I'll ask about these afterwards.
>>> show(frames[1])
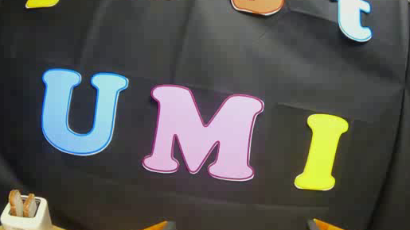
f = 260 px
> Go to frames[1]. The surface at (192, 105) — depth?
0.810 m
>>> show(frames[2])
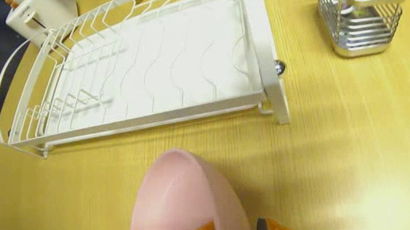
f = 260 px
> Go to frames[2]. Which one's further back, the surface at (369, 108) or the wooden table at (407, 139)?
The surface at (369, 108)
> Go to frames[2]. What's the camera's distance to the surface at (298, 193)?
0.221 m
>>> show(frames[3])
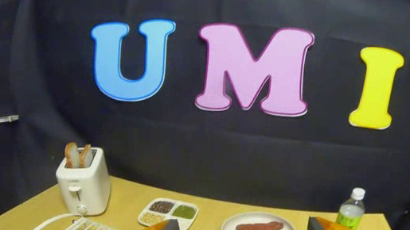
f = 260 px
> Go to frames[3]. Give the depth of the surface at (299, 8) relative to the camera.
0.703 m
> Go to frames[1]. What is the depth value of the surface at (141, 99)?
0.807 m
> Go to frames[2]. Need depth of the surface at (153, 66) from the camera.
0.364 m
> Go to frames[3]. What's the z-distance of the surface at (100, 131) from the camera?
0.948 m
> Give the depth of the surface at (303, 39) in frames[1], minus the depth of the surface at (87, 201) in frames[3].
0.179 m
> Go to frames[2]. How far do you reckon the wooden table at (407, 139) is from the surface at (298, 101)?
0.125 m
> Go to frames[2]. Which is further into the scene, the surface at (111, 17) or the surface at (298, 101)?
The surface at (111, 17)
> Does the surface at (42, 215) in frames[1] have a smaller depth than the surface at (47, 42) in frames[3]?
Yes
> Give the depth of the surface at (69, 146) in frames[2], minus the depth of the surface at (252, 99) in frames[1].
-0.436 m
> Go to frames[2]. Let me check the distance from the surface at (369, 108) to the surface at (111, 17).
0.517 m
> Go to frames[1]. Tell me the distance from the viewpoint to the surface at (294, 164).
0.809 m
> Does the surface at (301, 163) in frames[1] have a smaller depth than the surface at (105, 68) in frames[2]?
No
